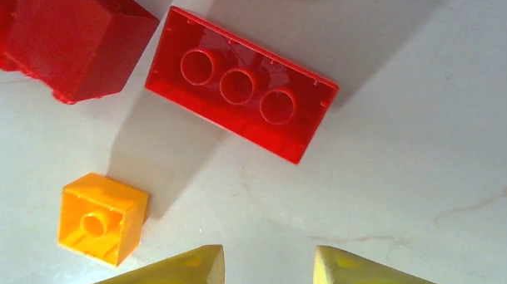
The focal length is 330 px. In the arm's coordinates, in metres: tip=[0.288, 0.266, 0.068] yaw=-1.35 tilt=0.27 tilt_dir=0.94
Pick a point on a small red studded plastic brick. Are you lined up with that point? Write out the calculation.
Small red studded plastic brick: at (241, 86)
Spot straight below the gripper: (291, 187)
Gap right in the picture ≈ -0.016 m
Gap up in the picture ≈ 0.046 m
Picture right, in the arm's axes = (cos(yaw), sin(yaw)) = (cos(-1.35), sin(-1.35)) = (0.219, -0.976)
Picture up, in the arm's axes = (-sin(yaw), cos(yaw)) = (0.976, 0.219)
Move = gap right × picture right + gap up × picture up = -0.016 × (0.219, -0.976) + 0.046 × (0.976, 0.219) = (0.041, 0.026) m
Target = tip + move = (0.288, 0.266) + (0.041, 0.026) = (0.329, 0.292) m
Length of the move = √(0.041² + 0.026²) = 0.049 m
Lined up (within 0.02 m)? 0.049 ≥ 0.02, so no
